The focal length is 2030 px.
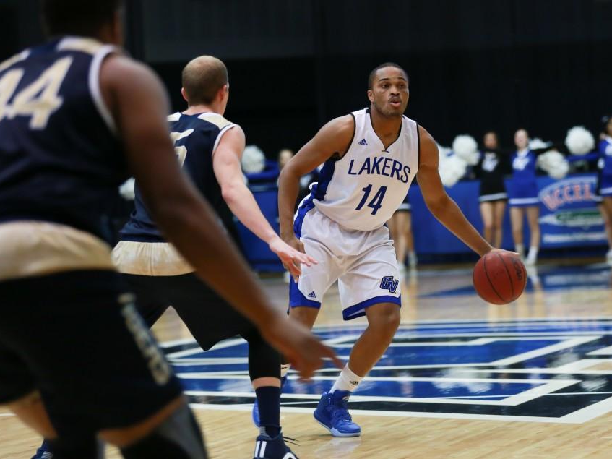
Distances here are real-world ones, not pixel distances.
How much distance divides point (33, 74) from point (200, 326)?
13.6 feet

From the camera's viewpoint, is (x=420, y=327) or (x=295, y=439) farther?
(x=420, y=327)

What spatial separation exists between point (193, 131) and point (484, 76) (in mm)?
29088

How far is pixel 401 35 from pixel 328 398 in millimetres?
28021

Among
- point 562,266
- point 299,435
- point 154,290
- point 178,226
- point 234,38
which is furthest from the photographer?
point 234,38

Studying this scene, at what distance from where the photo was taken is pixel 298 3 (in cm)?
3984

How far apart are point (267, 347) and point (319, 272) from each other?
6.93 ft

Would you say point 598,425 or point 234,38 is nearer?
point 598,425

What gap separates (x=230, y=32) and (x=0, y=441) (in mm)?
30415

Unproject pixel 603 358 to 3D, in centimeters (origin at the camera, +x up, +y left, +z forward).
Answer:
(-82, -190, 1293)

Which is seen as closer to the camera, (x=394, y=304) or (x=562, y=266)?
(x=394, y=304)

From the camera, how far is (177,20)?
132ft

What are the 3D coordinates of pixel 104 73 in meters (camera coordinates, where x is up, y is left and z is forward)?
(0.30, 0.39, 3.95)

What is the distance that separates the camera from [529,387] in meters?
11.3

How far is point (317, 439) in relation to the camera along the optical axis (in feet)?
31.7

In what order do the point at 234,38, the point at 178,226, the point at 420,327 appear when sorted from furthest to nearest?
the point at 234,38, the point at 420,327, the point at 178,226

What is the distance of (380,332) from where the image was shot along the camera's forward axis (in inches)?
387

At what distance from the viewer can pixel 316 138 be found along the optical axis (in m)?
10.1

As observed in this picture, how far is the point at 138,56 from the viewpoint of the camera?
3485cm

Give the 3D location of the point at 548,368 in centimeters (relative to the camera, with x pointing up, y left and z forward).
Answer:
(-85, -149, 1250)

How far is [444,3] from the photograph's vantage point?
36.9m

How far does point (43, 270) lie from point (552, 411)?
6404 millimetres

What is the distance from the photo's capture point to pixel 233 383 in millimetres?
12977
